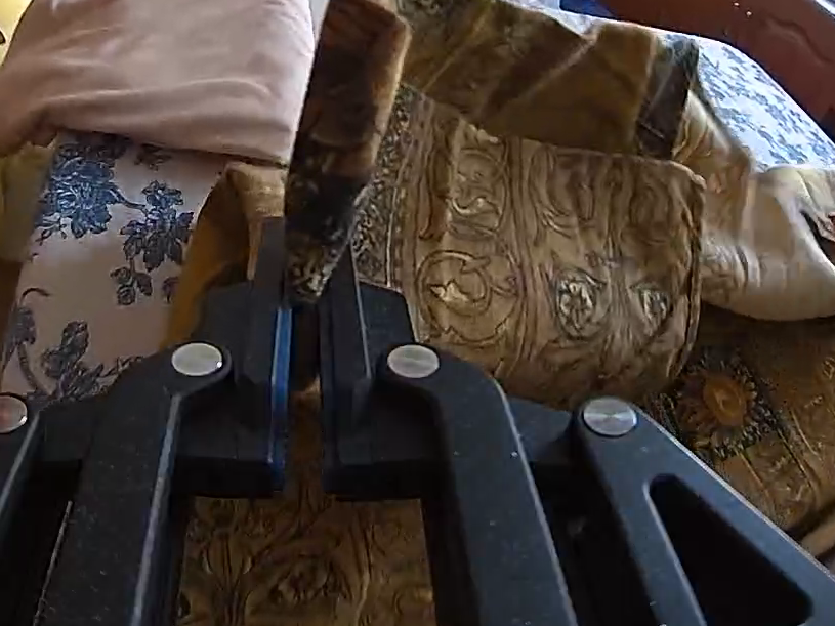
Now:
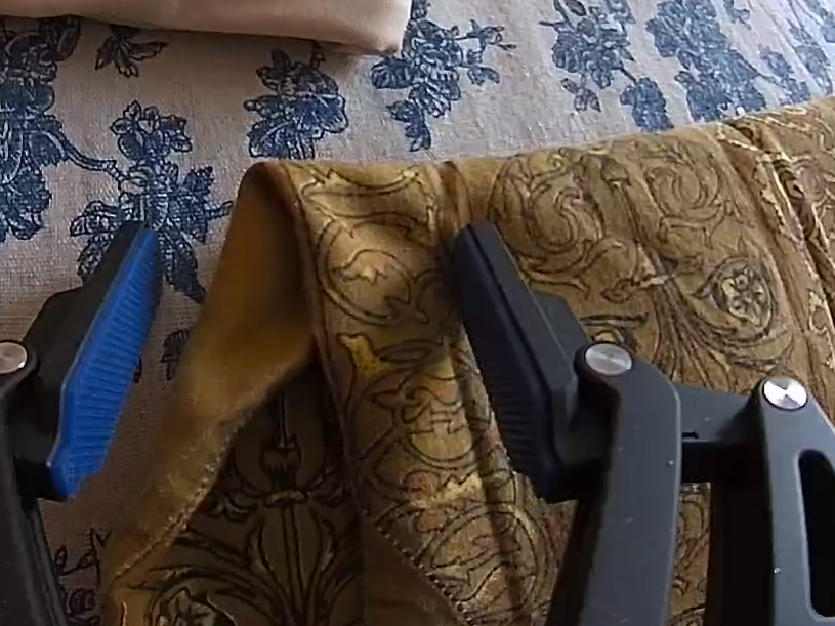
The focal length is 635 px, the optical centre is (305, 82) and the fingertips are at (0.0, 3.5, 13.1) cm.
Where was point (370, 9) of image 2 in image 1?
[278, 144]
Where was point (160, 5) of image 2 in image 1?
[171, 134]
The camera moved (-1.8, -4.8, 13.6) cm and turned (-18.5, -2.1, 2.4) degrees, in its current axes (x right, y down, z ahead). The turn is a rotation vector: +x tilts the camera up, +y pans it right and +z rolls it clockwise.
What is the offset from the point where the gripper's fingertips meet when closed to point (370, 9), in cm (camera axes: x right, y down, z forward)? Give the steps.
Same point in image 1: (278, 144)
Lens distortion: small
Corrected for the turn = (278, 144) rotated by (18.5, 2.1, -2.4) degrees = (299, -63)
Disparity in y = -63 - 9 = -72 px
Pixels from centre = -63 - 82 = -145 px
Depth = (focal length × move down - pixels from centre × move ahead) / disparity = (635 × (-4.8) - (-145) × 13.6) / (-72) = (-3048 - (-1972)) / (-72) = -1076 / (-72) = 14.9 cm
Right of the camera = (x - centre x) × depth / focal length = (370 - 305) × 14.9 / 635 = 1.5 cm
Down from the camera = (y - centre y) × depth / focal length = (9 - 82) × 14.9 / 635 = -1.7 cm
Offset = (right, down, depth) - fingertips = (1.5, -1.7, 14.9) - (0.0, 3.5, 13.1) = (1.5, -5.2, 1.8) cm
Between the fingers? no
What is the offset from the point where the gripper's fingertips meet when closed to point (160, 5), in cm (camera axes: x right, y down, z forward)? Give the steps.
Same point in image 1: (171, 134)
Lens distortion: small
Corrected for the turn = (171, 134) rotated by (18.5, 2.1, -2.4) degrees = (190, -68)
Disparity in y = -68 - 5 = -73 px
Pixels from centre = -68 - 82 = -150 px
Depth = (focal length × move down - pixels from centre × move ahead) / disparity = (635 × (-4.8) - (-150) × 13.6) / (-73) = (-3048 - (-2040)) / (-73) = -1008 / (-73) = 13.8 cm
Right of the camera = (x - centre x) × depth / focal length = (160 - 305) × 13.8 / 635 = -3.2 cm
Down from the camera = (y - centre y) × depth / focal length = (5 - 82) × 13.8 / 635 = -1.7 cm
Offset = (right, down, depth) - fingertips = (-3.2, -1.7, 13.8) - (0.0, 3.5, 13.1) = (-3.2, -5.2, 0.7) cm
Between the fingers? no
